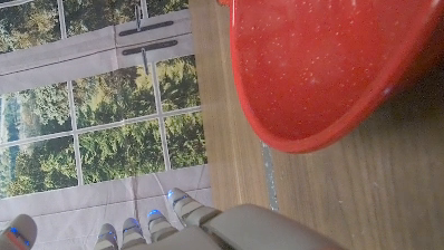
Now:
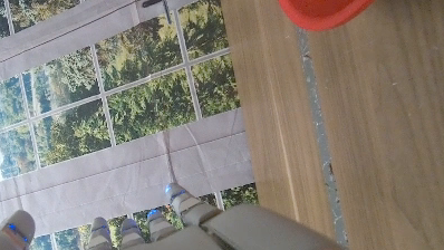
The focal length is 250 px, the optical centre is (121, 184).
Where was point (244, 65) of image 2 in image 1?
[213, 124]
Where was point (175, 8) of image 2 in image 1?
[153, 61]
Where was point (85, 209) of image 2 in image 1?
[43, 248]
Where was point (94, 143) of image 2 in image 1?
[60, 180]
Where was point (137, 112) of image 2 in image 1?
[108, 154]
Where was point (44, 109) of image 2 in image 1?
[11, 138]
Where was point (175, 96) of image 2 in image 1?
[147, 144]
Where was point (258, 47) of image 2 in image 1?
[225, 116]
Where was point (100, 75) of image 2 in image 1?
[74, 112]
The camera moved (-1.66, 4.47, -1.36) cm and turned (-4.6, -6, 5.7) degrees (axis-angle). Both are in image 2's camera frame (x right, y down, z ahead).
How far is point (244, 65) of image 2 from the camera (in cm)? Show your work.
Match in image 1: (213, 124)
Lens distortion: small, but non-square pixels can throw off triangulation
Depth by eye ≈ 44.6 cm
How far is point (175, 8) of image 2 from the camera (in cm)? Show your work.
Match in image 1: (153, 61)
Lens distortion: small, but non-square pixels can throw off triangulation
Depth by eye ≈ 54.2 cm
